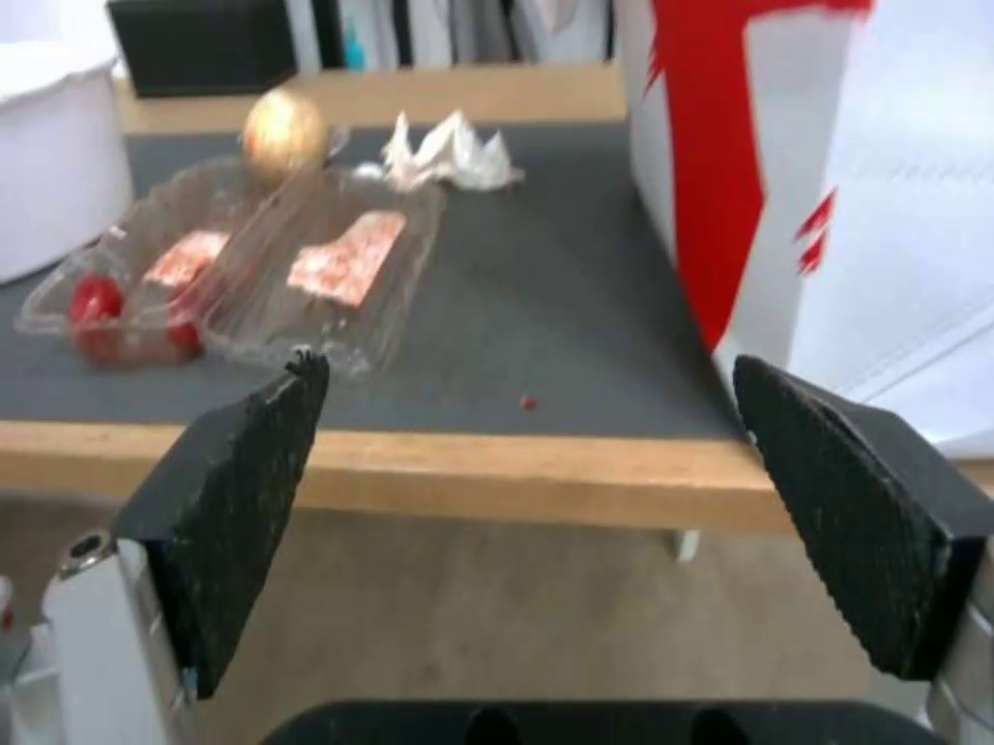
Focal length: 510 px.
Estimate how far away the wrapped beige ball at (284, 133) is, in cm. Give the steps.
True span ≈ 7.6 cm
Opposite edges: (244, 154), (321, 115)
Apparent span = √((321 − 244)² + (154 − 115)²) = 86 px
Depth = focal length × true span / apparent span = 510 × 7.6 / 86 = 45.1 cm
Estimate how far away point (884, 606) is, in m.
0.081
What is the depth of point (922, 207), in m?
0.179
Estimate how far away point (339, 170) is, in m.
0.449
